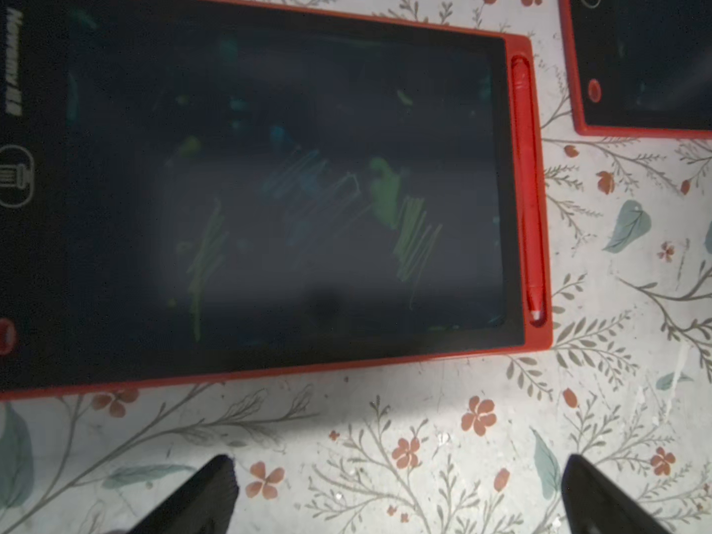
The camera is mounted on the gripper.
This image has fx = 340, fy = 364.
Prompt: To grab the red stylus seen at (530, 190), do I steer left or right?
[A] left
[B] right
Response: [B] right

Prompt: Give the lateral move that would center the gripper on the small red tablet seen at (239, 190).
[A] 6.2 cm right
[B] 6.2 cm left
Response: [B] 6.2 cm left

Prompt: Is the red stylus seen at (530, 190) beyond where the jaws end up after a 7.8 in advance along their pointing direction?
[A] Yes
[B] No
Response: [B] No

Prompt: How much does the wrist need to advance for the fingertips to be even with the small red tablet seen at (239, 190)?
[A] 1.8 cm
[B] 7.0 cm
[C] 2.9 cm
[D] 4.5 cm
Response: [B] 7.0 cm

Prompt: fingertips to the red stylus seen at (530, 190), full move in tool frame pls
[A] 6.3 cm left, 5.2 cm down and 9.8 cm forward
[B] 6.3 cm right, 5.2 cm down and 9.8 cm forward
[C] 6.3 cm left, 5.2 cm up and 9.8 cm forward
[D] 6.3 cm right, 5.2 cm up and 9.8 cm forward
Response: [D] 6.3 cm right, 5.2 cm up and 9.8 cm forward

